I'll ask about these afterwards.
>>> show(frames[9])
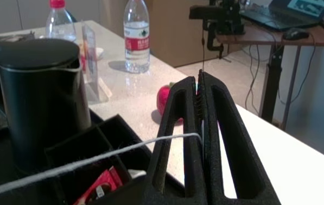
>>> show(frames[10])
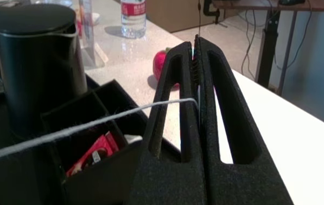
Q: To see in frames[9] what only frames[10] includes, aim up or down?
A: Down.
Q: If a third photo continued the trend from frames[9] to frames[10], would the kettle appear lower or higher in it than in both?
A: Higher.
